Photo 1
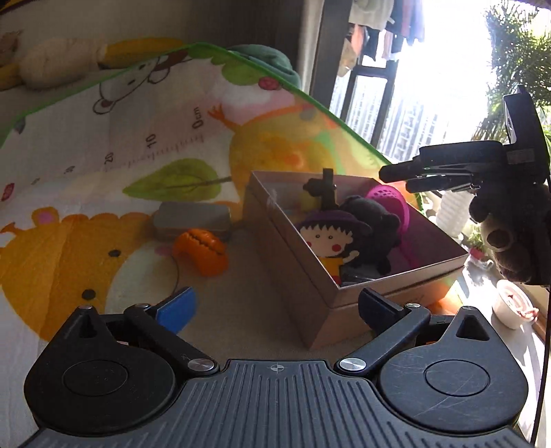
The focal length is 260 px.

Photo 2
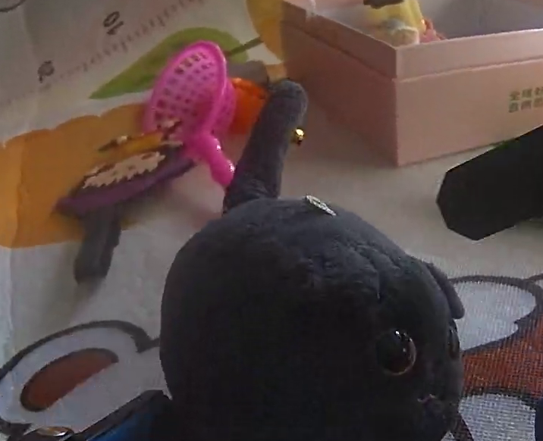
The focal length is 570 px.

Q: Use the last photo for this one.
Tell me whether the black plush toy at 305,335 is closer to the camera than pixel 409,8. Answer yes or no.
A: Yes
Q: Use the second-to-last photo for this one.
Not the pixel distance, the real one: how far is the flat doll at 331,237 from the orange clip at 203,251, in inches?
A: Around 4.7 inches, point to point.
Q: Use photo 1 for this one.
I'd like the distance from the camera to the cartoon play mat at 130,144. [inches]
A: It's 17.2 inches away.
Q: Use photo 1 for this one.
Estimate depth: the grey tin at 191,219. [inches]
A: About 10.8 inches from the camera.
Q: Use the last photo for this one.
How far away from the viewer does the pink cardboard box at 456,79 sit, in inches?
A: The depth is 11.3 inches.
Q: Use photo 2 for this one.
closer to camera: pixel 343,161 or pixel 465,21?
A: Pretty sure it's pixel 343,161.
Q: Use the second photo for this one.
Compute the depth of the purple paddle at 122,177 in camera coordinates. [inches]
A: It's 12.4 inches away.
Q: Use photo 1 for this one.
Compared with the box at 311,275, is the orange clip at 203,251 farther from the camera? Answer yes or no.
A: Yes
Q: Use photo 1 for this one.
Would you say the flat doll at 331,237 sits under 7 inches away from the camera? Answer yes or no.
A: No
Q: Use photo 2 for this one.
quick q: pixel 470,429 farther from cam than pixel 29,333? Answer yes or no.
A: No
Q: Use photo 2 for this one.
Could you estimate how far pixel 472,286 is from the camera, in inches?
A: Roughly 8.5 inches from the viewpoint.
